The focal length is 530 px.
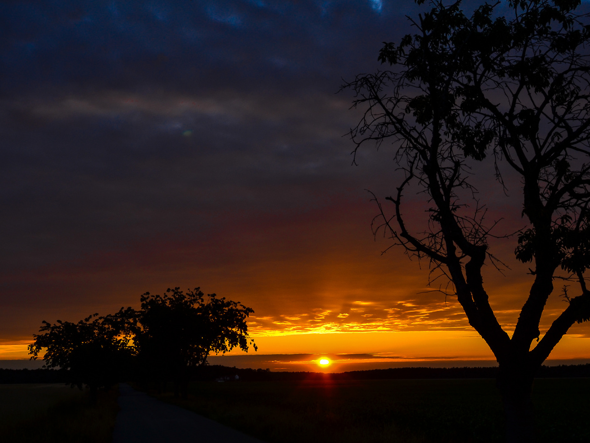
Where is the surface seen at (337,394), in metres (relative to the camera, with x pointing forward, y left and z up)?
(72.25, -5.80, -23.61)

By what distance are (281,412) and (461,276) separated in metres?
16.9

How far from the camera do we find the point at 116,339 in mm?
54101

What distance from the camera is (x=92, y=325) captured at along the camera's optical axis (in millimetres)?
52556

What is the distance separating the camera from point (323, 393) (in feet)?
249

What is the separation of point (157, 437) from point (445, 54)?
15945 millimetres

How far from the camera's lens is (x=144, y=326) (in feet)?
202

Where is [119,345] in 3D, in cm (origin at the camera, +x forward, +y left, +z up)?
(5333, 1750, -1240)

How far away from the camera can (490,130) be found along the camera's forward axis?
36.3ft

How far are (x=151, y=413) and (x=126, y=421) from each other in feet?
18.5

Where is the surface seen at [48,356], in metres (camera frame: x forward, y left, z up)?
(50.66, 23.31, -12.77)

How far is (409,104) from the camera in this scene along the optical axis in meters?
11.6

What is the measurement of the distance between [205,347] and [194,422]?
35.4 meters

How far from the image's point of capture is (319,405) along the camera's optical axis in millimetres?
36151

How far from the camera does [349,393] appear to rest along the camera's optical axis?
74.9 meters

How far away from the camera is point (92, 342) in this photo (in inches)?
1955

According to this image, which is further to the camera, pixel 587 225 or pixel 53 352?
pixel 53 352

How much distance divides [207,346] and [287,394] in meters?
14.2

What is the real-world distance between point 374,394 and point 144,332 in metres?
31.3
